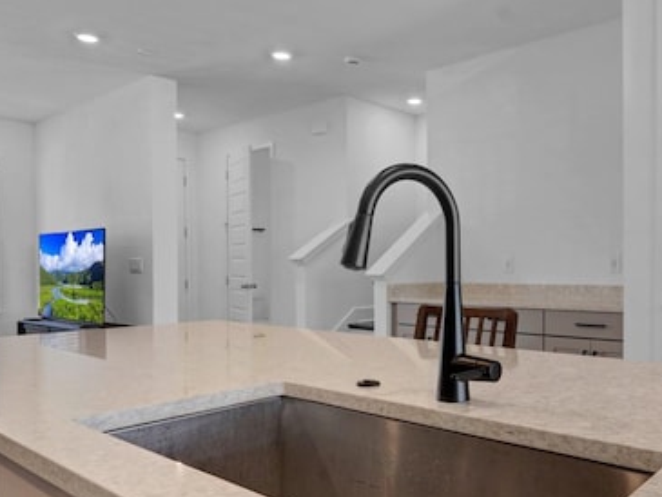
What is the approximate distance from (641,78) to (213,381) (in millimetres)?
2485

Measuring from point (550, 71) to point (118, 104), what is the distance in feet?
11.6

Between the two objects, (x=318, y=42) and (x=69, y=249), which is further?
(x=69, y=249)

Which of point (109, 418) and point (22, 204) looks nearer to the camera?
point (109, 418)

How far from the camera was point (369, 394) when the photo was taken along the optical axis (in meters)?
1.02

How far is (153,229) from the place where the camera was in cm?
518

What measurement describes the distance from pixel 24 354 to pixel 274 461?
79 cm

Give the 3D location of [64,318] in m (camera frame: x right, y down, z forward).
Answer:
(-2.33, 0.63, 5.90)

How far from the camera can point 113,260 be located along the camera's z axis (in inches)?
225

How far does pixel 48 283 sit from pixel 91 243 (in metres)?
1.05

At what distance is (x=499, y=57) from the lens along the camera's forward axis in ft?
14.9

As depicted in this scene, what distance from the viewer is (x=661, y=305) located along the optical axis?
264cm

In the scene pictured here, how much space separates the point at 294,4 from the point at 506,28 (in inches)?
53.5

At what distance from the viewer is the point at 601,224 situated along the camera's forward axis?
3.92 m

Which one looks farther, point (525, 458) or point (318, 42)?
point (318, 42)

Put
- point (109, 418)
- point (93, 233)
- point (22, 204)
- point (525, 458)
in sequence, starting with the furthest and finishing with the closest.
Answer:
point (22, 204) > point (93, 233) > point (109, 418) > point (525, 458)

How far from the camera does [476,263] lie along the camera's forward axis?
15.2 feet

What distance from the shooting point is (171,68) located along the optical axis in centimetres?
508

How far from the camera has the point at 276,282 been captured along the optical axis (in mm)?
6397

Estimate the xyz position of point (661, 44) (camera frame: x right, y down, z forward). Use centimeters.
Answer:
(143, -89, 269)

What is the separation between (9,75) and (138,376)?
4.84 meters

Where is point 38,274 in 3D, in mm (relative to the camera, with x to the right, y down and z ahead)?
(-2910, 280, 6779)

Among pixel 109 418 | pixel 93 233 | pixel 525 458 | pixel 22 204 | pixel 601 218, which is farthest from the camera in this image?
pixel 22 204
